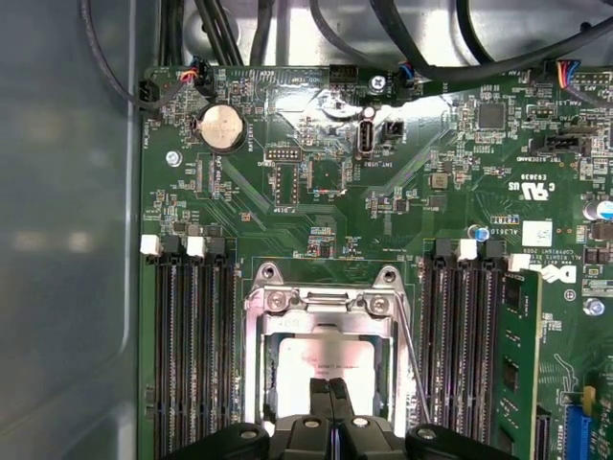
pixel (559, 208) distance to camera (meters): 0.170
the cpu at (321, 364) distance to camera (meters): 0.168
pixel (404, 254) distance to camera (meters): 0.174
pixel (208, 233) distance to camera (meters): 0.179
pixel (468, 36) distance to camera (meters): 0.176
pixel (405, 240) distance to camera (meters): 0.174
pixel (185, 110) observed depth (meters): 0.178
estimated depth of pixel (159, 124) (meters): 0.179
